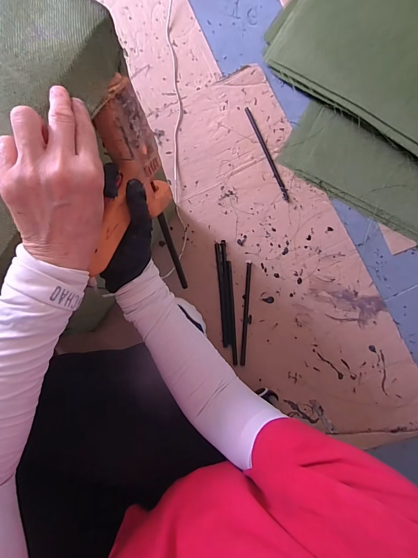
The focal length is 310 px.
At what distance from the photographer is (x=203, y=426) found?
409mm

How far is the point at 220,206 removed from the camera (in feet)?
2.737

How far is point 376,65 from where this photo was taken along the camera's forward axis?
0.766 meters

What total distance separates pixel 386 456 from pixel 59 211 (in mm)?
935

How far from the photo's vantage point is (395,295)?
818mm

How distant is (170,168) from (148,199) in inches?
19.36

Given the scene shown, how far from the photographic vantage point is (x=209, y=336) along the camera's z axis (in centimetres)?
81.0

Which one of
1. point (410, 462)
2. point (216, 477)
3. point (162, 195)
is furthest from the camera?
point (410, 462)

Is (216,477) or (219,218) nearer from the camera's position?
(216,477)

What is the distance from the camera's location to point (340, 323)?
2.668 ft

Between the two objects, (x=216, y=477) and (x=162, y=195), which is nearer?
(x=216, y=477)

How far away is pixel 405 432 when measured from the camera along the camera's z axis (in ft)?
2.630

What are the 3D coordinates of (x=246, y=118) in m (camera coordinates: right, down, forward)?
(0.101, -0.429, 0.839)

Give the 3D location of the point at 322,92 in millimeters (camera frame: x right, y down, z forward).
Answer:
(291, -477, 804)

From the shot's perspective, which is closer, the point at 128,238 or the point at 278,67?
the point at 128,238

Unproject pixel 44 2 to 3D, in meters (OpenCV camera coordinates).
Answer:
(-0.143, -0.239, 0.273)

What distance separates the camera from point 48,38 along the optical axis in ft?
0.878

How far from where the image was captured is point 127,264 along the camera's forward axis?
15.10 inches

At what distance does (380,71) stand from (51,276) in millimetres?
904

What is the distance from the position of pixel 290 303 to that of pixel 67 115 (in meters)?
0.688

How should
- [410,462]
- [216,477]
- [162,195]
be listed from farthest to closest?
[410,462] > [162,195] > [216,477]

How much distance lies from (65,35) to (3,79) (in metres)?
0.065

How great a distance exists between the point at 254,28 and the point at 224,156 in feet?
1.216
